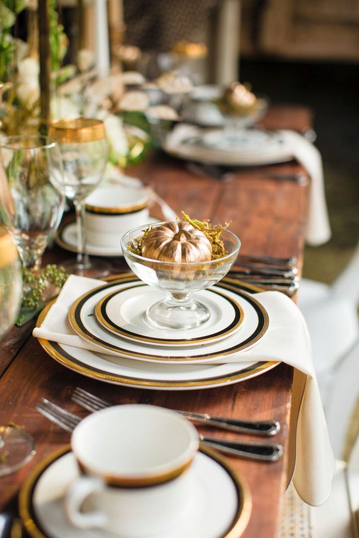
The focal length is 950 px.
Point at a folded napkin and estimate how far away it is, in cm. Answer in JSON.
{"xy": [268, 348], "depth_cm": 97.6}
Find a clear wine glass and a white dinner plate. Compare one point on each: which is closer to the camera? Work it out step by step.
Clear wine glass: at (82, 179), depth ≈ 121.8 cm
White dinner plate: at (151, 370), depth ≈ 94.7 cm
Compare the depths: 94.7 < 121.8
Closer to the camera: white dinner plate
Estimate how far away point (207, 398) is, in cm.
93.8
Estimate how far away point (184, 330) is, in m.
0.996
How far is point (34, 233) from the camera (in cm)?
115.9
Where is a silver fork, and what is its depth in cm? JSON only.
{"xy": [210, 441], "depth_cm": 86.8}
